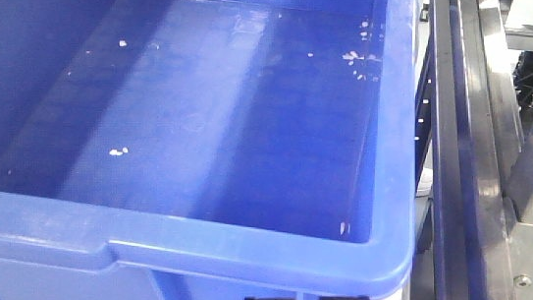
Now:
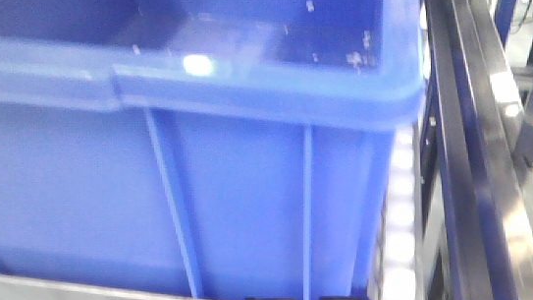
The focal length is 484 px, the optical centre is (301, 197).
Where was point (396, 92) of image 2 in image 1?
[386, 271]
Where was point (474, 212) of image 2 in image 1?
[463, 241]
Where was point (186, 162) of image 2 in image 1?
[184, 282]
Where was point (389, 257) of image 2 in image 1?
hidden
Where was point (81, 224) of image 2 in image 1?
out of view
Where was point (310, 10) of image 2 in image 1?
out of view
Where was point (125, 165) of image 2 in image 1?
[124, 282]
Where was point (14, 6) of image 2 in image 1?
out of view
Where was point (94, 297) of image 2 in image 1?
out of view
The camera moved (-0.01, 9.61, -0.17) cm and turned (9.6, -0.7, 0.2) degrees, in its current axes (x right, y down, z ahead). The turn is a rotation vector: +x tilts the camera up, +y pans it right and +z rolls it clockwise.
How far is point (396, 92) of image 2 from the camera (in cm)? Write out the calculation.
Match in image 1: (386, 271)
Lens distortion: small
Without the rotation = (386, 271) rotated by (-9.6, 0.7, -0.2) degrees = (396, 357)
Disparity in y = 357 - 92 = 265 px
Pixels from centre = 357 - 197 = 160 px
Depth = (focal length * move down - pixels from centre * move ahead) / disparity = (484 * 9.61 - 160 * (-0.17)) / 265 = (4651.24 - (-27.2)) / 265 = 4678.44 / 265 = 17.7 cm
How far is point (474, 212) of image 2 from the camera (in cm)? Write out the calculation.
Match in image 1: (463, 241)
Lens distortion: small
Without the rotation = (463, 241) rotated by (-9.6, 0.7, -0.2) degrees = (475, 325)
Disparity in y = 325 - 212 = 113 px
Pixels from centre = 325 - 197 = 128 px
Depth = (focal length * move down - pixels from centre * move ahead) / disparity = (484 * 9.61 - 128 * (-0.17)) / 113 = (4651.24 - (-21.76)) / 113 = 4673 / 113 = 41.4 cm
